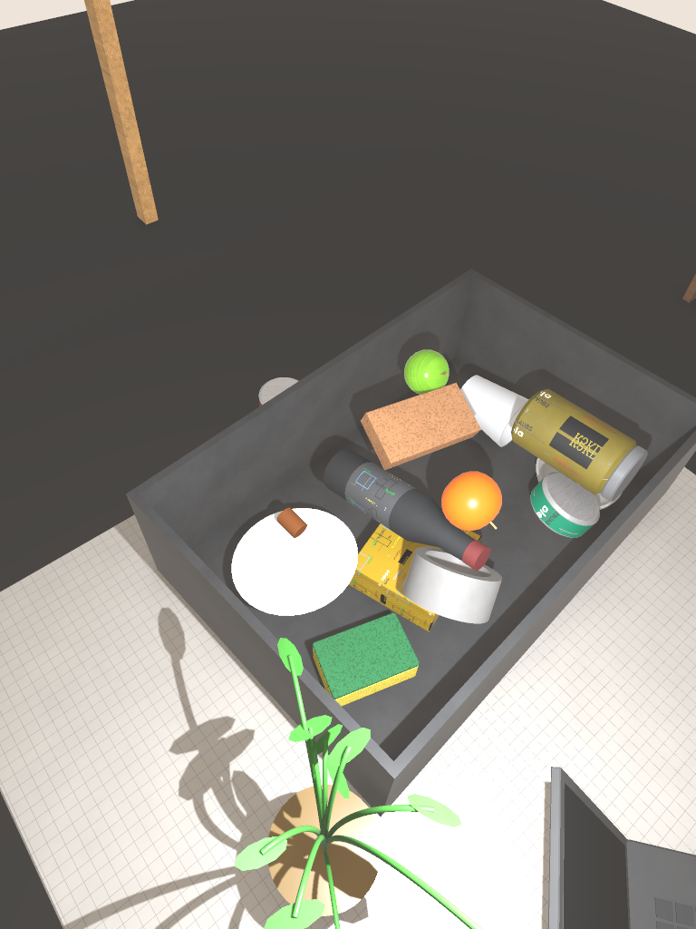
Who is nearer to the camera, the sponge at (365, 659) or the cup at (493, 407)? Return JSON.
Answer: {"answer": "sponge"}
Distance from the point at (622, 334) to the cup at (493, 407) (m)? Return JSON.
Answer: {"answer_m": 1.727}
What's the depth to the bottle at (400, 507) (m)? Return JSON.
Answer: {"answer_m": 0.773}
